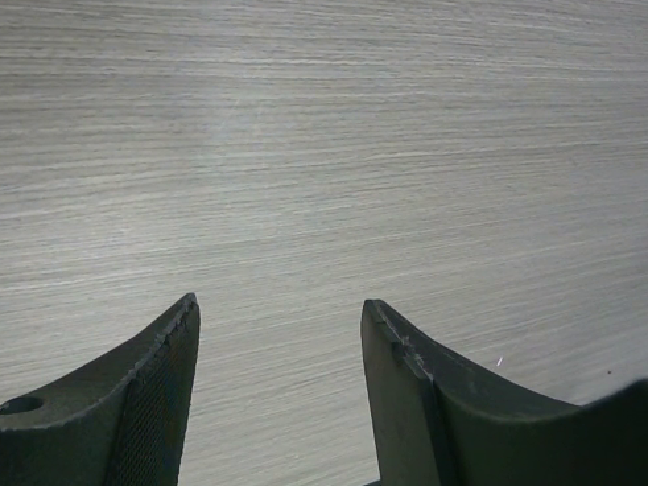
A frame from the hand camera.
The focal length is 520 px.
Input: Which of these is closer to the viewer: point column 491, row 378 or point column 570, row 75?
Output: point column 491, row 378
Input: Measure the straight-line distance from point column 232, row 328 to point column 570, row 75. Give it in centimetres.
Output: 27.6 centimeters
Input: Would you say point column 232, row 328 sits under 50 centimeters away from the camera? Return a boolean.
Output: true
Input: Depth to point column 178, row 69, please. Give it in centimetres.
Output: 23.1 centimeters
